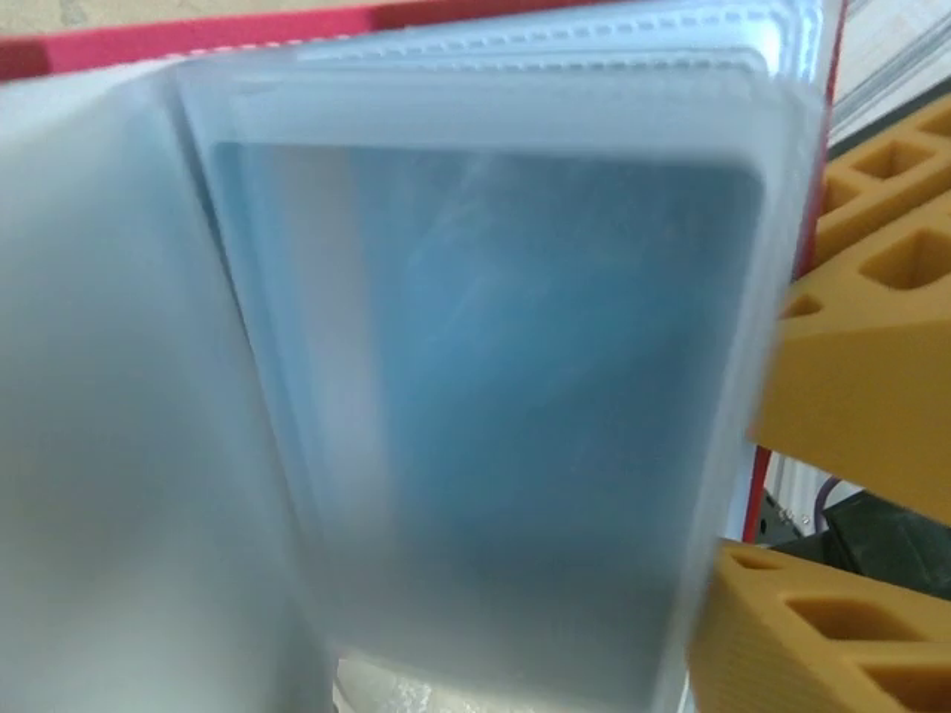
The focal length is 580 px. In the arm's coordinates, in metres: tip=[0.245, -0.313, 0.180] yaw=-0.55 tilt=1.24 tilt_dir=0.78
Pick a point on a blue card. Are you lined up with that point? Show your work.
Blue card: at (491, 401)
Spot straight below the gripper: (474, 563)
Error right in the image ~ -0.015 m (measured in the arm's xy plane; from this camera angle, the point appears right of the landing spot)
Error up in the image ~ 0.012 m
Image right, in the arm's axes = (cos(yaw), sin(yaw)) = (cos(-0.55), sin(-0.55)) = (0.853, -0.523)
Image up, in the arm's axes = (-sin(yaw), cos(yaw)) = (0.523, 0.853)
Move = error right * image right + error up * image up = -0.015 * (0.853, -0.523) + 0.012 * (0.523, 0.853) = (-0.007, 0.018) m
New position = tip + move = (0.245, -0.313) + (-0.007, 0.018) = (0.238, -0.295) m
Length of the move = sqrt((-0.007)**2 + 0.018**2) = 0.019 m
Lined up (within 0.02 m)? 0.019 < 0.02, so yes
